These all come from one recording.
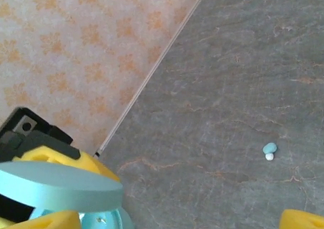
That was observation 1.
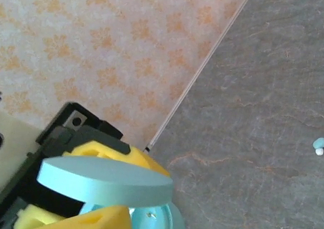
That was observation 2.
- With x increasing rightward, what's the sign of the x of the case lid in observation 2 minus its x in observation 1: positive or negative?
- Positive
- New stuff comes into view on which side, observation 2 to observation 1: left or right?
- Right
